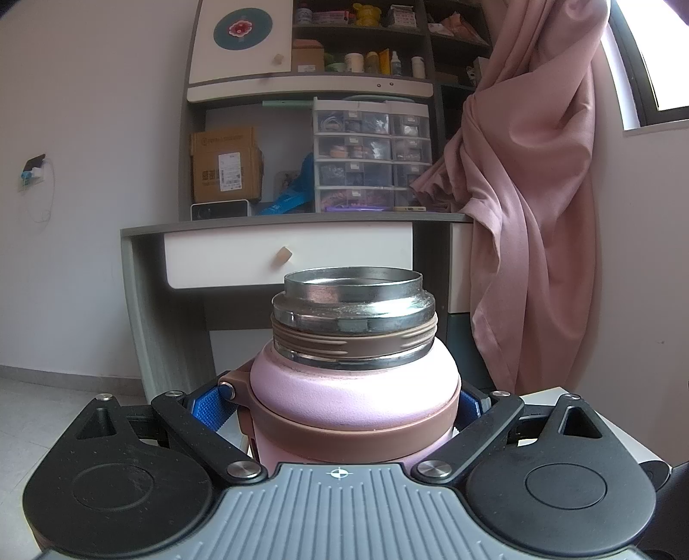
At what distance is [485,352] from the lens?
785mm

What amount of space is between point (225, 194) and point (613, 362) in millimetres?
1336

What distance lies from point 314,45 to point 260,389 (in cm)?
127.9

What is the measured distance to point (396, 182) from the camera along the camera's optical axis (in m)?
1.002

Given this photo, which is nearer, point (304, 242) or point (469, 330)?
point (304, 242)

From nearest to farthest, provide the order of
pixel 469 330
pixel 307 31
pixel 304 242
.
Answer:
pixel 304 242 → pixel 469 330 → pixel 307 31

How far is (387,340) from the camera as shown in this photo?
0.090 m

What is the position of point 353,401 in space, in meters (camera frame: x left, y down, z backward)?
(-0.002, 0.027, -0.084)

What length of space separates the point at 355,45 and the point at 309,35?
0.635 feet

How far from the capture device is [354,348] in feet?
0.291

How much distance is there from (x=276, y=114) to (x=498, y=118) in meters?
0.840

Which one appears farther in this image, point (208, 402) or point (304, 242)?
point (304, 242)

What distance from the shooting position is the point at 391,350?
9.1cm

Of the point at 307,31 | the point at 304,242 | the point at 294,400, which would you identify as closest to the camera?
the point at 294,400

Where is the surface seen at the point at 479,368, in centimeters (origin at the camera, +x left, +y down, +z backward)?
(-36.2, 18.5, -81.9)

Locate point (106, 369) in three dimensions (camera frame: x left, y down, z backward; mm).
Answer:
(1239, 356, -1307)

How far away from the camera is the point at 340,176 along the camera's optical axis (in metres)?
0.976

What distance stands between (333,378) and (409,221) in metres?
0.680

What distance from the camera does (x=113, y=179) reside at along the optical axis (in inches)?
44.25

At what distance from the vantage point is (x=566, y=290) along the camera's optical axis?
2.390 feet

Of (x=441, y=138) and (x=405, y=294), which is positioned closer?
(x=405, y=294)

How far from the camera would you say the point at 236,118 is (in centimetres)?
111.0

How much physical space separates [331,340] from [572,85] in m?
0.946
